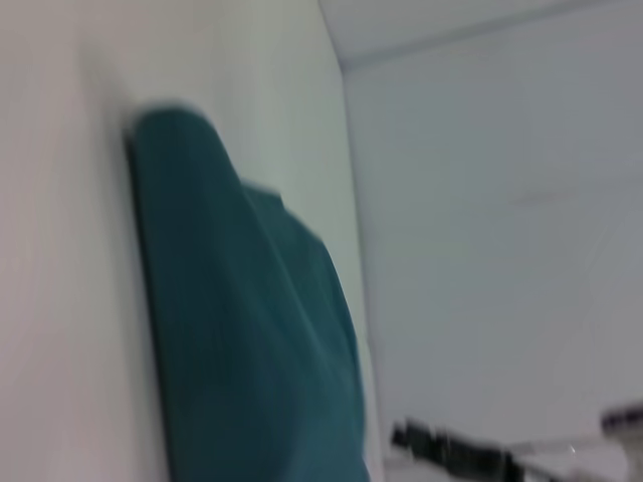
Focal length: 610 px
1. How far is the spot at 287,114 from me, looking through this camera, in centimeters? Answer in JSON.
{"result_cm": 66.0}
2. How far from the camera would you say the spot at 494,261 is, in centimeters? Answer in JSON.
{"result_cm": 90.1}
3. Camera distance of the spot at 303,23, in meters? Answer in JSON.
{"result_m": 0.861}
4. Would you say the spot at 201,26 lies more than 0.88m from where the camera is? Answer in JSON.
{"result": false}
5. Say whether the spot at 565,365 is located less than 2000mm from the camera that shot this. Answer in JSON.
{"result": true}
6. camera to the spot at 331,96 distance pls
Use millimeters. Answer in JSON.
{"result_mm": 986}
